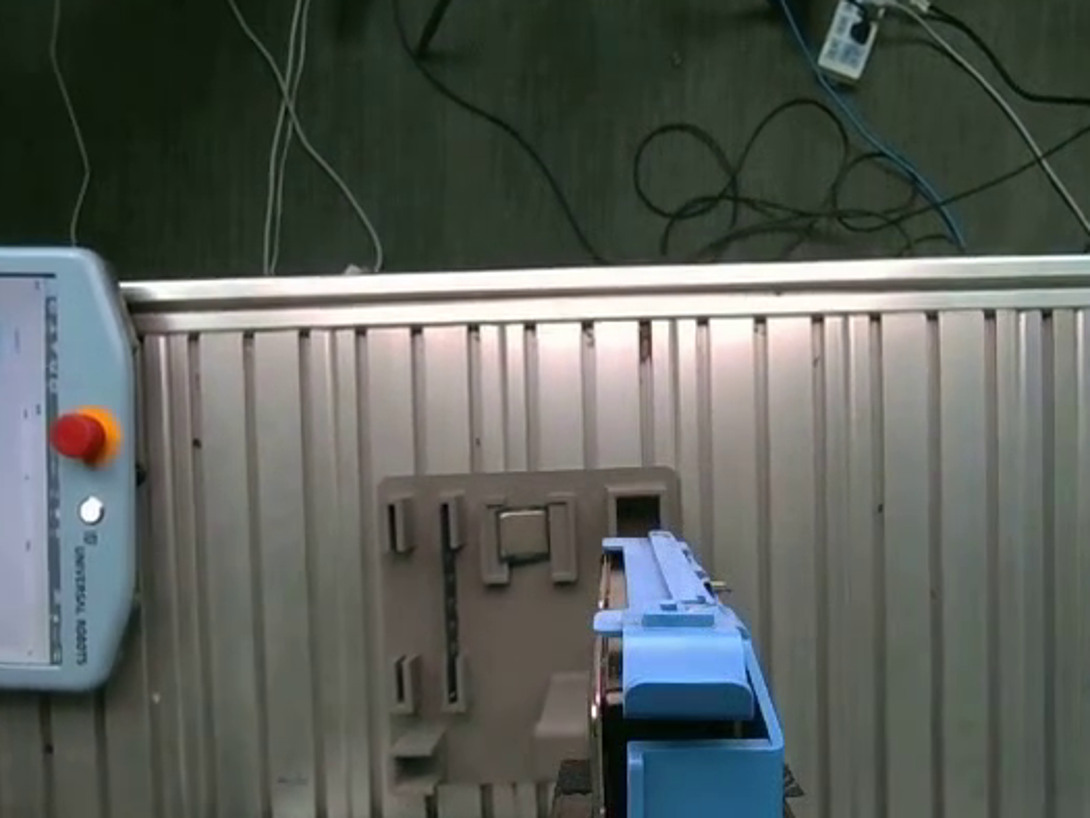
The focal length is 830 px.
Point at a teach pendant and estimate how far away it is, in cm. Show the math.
Pixel: (30, 472)
Edges: (46, 248), (46, 690)
Size in pixels = 690 - 248 = 442 px
True size ≈ 29.6 cm
Depth = focal length · true size / size in pixels = 830 · 29.6 / 442 = 55.6 cm
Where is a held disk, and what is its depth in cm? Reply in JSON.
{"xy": [692, 804], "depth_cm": 10.6}
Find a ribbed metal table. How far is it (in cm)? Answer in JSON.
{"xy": [951, 598], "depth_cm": 57.4}
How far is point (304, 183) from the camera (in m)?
1.426
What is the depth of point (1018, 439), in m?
0.571
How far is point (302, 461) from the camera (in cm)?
58.0
